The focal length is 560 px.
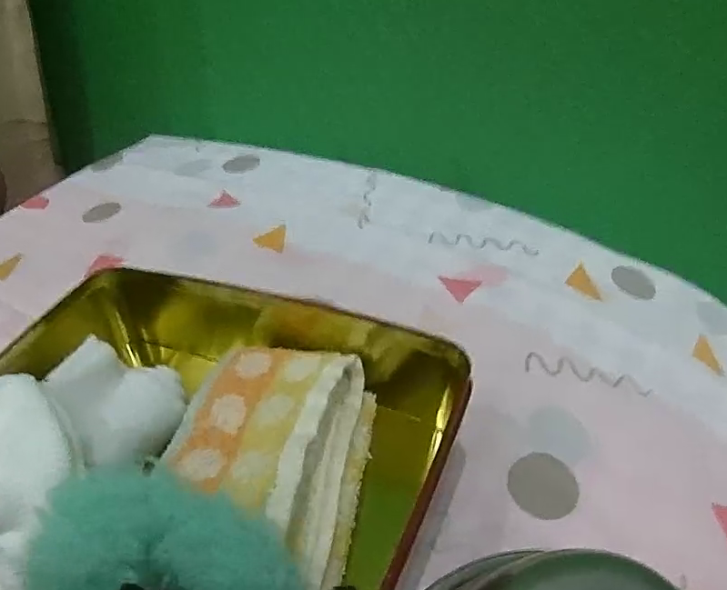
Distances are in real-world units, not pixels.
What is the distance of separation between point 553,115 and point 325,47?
0.179 m

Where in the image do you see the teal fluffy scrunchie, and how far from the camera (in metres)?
(174,586), 0.111 metres

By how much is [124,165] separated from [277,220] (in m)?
0.201

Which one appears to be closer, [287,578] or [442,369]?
[287,578]

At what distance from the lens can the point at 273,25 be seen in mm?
426

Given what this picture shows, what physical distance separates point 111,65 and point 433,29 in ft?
1.190

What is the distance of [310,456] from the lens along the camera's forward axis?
0.173 meters

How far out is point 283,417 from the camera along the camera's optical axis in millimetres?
186

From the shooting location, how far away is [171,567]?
113 mm

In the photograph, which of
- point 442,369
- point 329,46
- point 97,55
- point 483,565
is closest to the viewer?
point 483,565

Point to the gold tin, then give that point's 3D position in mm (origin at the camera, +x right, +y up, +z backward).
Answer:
(429, 405), at (26, -42, -217)

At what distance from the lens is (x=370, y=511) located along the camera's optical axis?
193 mm

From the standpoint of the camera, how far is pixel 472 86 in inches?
14.67

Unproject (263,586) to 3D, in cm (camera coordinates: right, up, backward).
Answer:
(-2.3, -7.0, -12.1)

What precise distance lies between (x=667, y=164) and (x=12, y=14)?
1.897ft

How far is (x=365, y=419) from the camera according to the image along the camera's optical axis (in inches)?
8.08

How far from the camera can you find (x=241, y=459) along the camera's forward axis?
0.558ft

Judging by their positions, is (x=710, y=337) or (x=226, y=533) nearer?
(x=226, y=533)

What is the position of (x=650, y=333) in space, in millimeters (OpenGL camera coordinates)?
(164, -11, -291)

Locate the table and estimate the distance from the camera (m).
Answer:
(610, 405), 0.245 m
